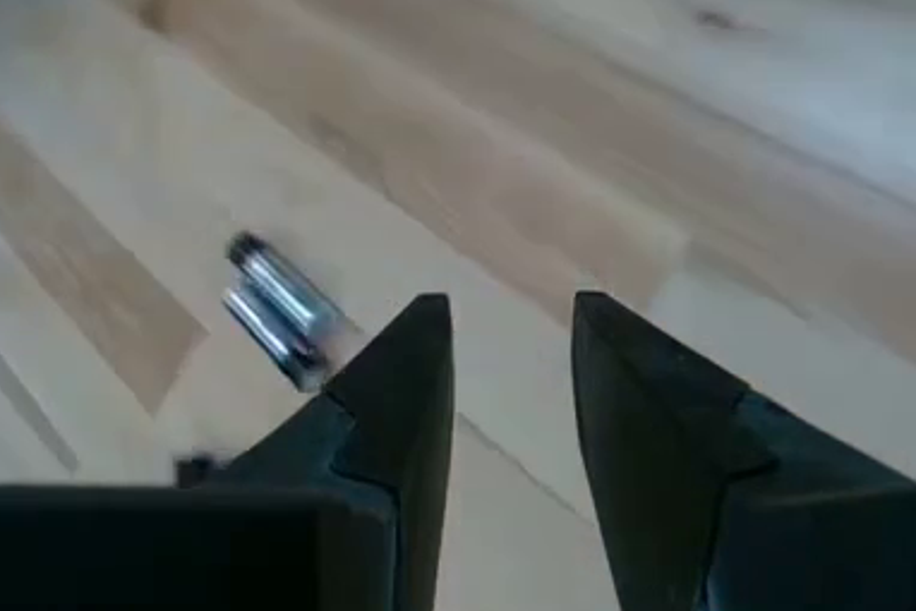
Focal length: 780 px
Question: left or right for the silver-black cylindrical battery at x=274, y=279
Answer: Left, I think.

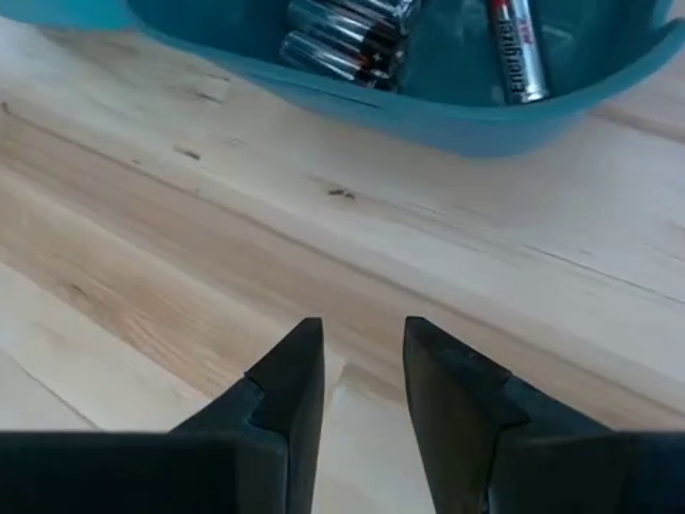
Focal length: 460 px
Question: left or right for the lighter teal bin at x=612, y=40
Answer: Right, I think.

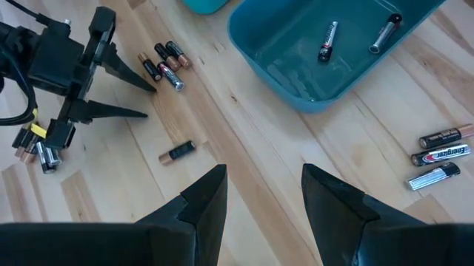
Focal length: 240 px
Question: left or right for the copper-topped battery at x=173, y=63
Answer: Left, I think.

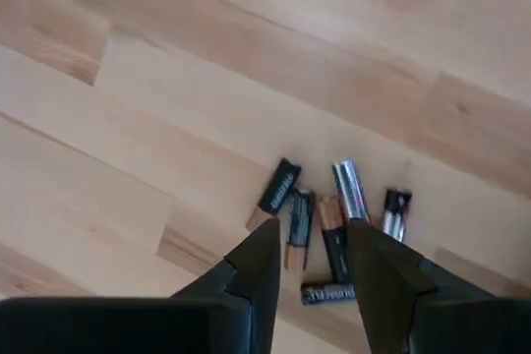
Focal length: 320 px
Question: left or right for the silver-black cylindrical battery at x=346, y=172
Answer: Right, I think.

